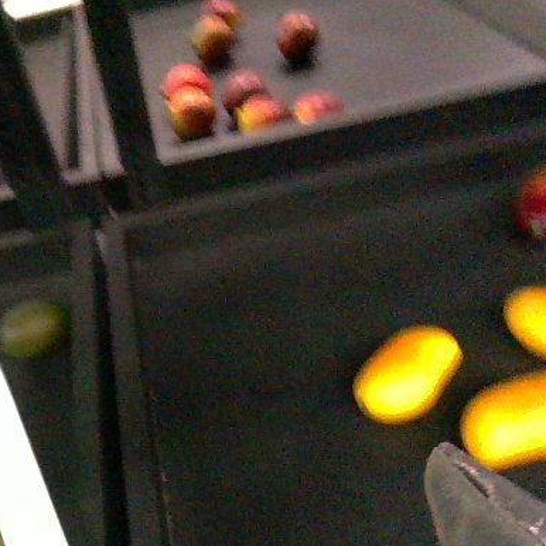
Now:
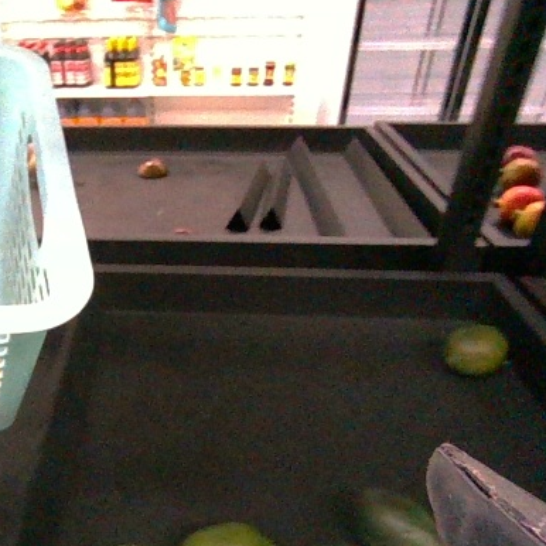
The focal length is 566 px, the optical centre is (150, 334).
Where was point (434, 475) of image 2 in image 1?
on the gripper
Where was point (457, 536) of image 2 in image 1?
on the gripper
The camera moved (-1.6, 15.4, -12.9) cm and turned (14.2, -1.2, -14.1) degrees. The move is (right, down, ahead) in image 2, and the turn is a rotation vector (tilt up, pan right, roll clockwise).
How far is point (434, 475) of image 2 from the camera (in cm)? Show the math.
Same point in image 1: it moves with the camera, so can't triangulate
Estimated depth ~ 9.9 cm
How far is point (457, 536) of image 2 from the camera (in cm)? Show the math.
Same point in image 1: it moves with the camera, so can't triangulate
Estimated depth ~ 9.1 cm
